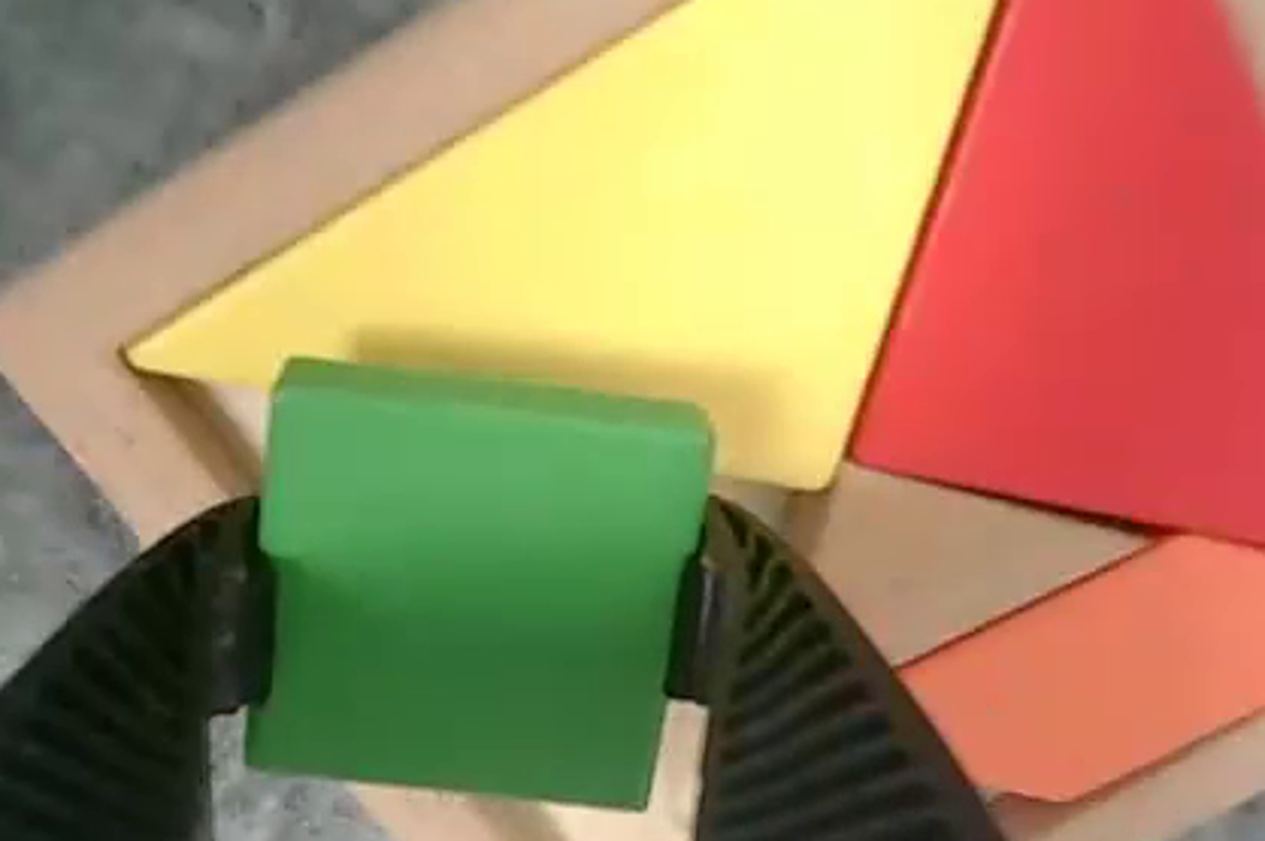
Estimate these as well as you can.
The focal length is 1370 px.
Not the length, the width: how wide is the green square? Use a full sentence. Width-wise, the green square comes in at 34 millimeters.
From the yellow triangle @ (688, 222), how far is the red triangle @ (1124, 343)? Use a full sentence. Going straight from the yellow triangle @ (688, 222) to the red triangle @ (1124, 343) covers 48 millimeters.
